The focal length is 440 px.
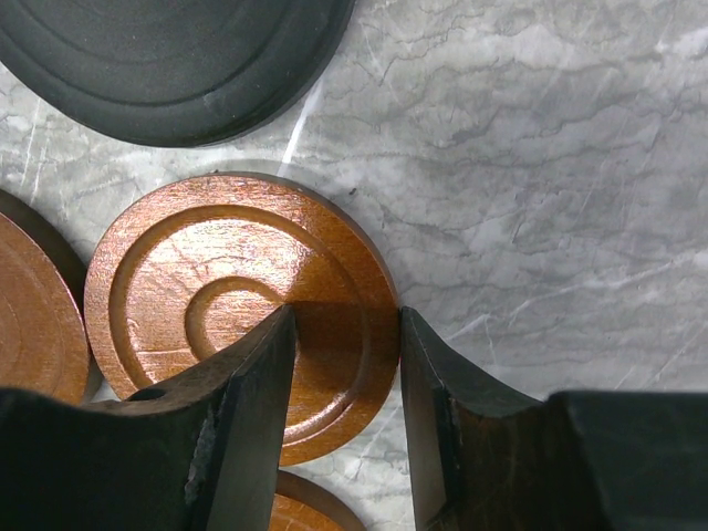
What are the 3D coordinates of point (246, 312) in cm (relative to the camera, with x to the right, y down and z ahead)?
(-4.0, 1.7, 15.0)

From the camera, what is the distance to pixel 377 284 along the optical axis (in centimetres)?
14.1

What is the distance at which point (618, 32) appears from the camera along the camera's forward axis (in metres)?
0.122

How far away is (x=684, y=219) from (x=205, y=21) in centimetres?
15.3

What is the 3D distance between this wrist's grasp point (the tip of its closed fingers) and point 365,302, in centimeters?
1.0

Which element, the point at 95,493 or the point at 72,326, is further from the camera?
the point at 72,326

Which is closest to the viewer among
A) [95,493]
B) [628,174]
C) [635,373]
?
[95,493]

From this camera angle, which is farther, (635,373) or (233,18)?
(635,373)

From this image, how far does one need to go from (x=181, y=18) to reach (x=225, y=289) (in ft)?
0.266

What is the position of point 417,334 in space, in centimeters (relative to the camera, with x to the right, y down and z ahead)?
(1.5, 1.9, 11.5)

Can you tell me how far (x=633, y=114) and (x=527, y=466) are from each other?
0.417ft

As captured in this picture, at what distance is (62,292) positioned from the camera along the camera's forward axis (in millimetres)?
147

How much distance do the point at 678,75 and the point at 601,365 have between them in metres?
0.095

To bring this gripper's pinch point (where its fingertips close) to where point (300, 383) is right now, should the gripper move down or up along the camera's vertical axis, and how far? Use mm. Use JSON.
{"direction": "down", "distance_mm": 25}

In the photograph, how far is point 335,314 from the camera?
0.146m

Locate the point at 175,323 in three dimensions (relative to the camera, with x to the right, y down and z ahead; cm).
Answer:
(-6.5, 2.1, 15.1)

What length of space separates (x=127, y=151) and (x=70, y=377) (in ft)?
0.284

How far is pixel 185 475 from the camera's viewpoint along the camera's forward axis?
59mm

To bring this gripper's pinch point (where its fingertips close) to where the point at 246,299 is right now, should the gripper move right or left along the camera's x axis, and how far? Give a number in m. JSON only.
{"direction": "left", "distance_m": 0.034}

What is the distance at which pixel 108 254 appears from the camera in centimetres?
14.2

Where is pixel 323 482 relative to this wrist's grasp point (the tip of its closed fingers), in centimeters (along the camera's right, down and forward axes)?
(-1.1, 7.2, 2.9)

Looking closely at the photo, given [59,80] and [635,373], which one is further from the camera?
[635,373]

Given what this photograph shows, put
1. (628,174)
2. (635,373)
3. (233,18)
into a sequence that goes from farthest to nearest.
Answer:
(635,373) > (628,174) > (233,18)

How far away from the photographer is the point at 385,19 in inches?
4.90

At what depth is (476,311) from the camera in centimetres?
15.0

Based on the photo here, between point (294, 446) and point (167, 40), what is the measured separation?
0.458ft

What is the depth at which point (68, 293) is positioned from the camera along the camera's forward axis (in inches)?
5.79
